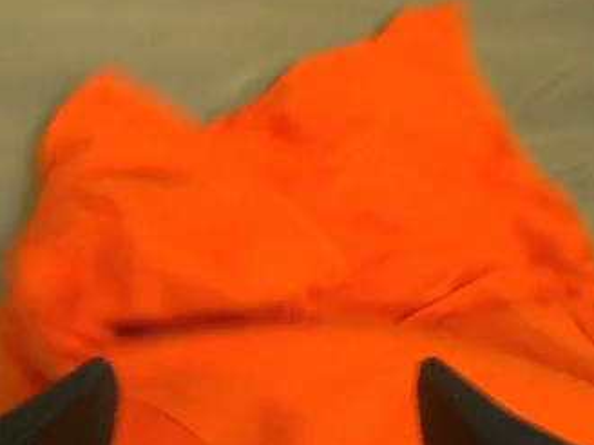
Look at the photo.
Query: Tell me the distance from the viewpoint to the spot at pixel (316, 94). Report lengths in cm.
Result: around 41.3 cm
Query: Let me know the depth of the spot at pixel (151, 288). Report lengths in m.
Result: around 0.297 m
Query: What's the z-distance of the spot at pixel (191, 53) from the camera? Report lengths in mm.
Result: around 380 mm
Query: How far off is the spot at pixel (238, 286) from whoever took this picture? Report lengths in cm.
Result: around 31.9 cm
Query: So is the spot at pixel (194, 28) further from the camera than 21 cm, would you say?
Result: yes
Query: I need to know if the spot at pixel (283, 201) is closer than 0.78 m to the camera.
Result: yes
